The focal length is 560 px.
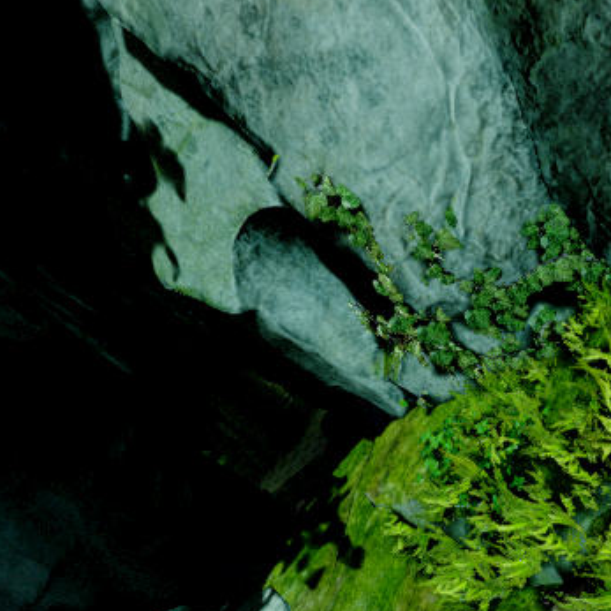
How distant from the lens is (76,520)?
2027 centimetres

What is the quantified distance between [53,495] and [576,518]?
20741 millimetres

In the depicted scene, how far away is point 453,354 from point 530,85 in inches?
77.8

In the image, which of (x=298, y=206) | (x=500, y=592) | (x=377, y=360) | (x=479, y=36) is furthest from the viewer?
(x=377, y=360)

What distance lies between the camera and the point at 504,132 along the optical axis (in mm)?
3518

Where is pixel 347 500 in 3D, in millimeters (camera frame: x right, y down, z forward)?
(638, 2865, 7907)

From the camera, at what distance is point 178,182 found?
5083 millimetres

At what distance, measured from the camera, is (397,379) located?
16.5 feet

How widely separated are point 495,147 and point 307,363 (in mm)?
3000

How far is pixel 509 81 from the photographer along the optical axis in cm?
341

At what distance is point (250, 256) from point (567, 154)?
105 inches

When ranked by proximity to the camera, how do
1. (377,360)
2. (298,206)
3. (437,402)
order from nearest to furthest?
(298,206)
(437,402)
(377,360)

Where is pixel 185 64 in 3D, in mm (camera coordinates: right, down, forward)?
(-780, -1593, 4073)

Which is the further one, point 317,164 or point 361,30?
point 317,164

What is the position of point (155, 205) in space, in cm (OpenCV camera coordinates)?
(-134, -88, 540)

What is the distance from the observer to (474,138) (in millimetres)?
3539

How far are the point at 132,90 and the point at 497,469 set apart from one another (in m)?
4.21

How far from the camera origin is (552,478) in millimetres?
3315

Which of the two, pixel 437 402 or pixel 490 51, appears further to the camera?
pixel 437 402

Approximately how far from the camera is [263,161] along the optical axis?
4416 mm

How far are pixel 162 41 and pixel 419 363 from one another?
2984 millimetres

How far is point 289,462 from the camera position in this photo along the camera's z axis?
33826 mm

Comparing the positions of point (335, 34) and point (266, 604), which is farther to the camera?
point (266, 604)
